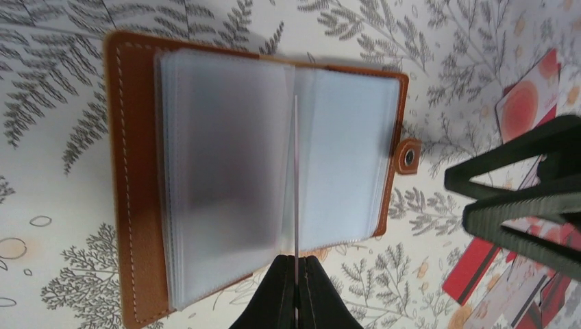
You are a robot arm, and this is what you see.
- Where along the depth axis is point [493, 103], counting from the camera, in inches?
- 9.1 in
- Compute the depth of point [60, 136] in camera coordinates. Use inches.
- 4.4 in
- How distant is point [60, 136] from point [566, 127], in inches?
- 9.6 in
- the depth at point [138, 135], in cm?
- 9.0 cm
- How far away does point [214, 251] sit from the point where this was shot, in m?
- 0.118 m
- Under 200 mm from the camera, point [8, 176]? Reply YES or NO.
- YES
